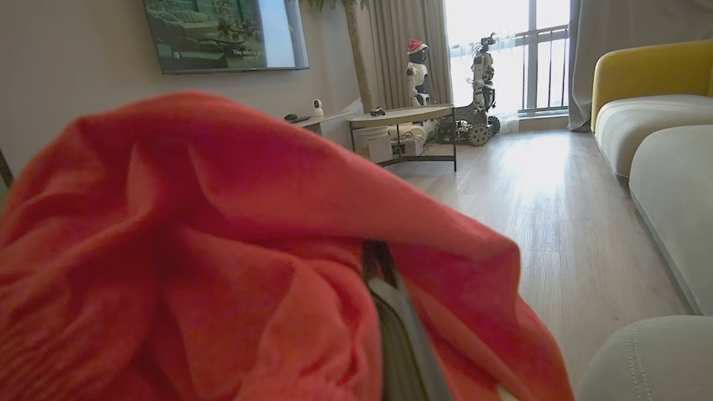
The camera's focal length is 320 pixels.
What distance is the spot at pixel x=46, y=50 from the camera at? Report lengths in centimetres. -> 129.9
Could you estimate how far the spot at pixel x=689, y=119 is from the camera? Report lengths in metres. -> 1.307
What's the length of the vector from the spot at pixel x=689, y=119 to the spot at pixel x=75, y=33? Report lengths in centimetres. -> 267.3
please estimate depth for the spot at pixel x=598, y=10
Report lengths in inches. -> 110.4
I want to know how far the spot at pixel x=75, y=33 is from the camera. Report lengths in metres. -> 1.381
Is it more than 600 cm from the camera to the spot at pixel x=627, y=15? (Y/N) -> N.
